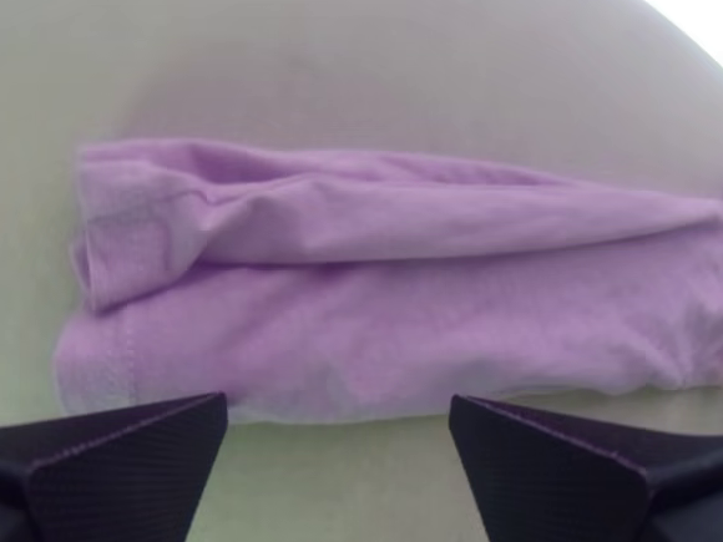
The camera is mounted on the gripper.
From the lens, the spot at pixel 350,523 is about 6.5 in away.
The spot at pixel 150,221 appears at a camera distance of 4.7 in.
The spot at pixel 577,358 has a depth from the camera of 6.7 in.
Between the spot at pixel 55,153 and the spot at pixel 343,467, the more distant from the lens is the spot at pixel 343,467.
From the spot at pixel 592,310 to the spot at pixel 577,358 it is 0.9 in.
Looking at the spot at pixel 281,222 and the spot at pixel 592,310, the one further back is the spot at pixel 592,310.
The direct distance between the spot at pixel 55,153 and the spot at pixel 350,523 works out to 7.7 in.
